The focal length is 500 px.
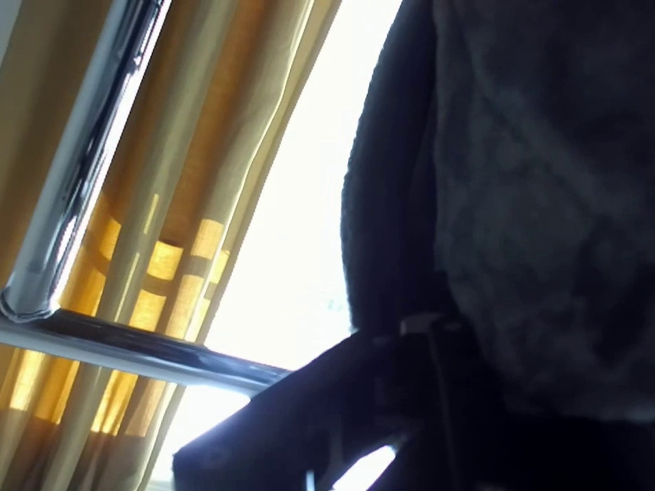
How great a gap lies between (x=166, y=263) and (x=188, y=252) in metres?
0.05

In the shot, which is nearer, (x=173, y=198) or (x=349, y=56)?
(x=173, y=198)

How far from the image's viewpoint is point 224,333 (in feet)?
4.20

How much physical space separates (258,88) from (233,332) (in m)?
0.62

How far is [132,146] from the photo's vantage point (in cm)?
95.4

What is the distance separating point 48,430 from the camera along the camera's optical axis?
112.4 centimetres

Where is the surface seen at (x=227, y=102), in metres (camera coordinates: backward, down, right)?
(-0.984, -0.275, -0.191)

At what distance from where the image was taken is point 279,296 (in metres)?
1.29

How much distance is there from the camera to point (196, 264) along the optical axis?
0.99 metres

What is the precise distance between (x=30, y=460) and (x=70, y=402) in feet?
0.61

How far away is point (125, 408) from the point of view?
3.763 feet

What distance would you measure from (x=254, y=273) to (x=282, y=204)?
0.18 metres

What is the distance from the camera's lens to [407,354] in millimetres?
120

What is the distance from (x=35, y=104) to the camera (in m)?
0.98

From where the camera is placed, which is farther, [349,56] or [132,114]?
[349,56]

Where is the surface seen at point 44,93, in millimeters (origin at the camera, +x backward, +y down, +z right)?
(-980, -284, -525)

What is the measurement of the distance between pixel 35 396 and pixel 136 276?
1.296ft

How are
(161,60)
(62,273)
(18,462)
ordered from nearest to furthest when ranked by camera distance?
(62,273), (161,60), (18,462)

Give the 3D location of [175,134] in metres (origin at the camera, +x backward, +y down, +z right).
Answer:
(-0.895, -0.194, -0.263)

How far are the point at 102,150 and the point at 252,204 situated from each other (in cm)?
71.0

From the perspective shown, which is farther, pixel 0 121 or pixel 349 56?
pixel 349 56

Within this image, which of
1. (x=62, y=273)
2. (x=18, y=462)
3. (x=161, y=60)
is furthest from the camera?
(x=18, y=462)

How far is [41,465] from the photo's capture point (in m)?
1.11
